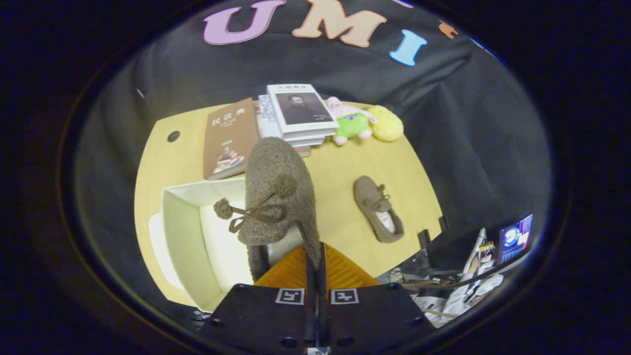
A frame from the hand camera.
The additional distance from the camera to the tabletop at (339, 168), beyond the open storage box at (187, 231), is 27.0 centimeters.
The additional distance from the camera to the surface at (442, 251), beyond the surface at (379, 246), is 58.8 centimeters.
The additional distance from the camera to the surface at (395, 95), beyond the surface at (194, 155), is 37.0 centimeters.
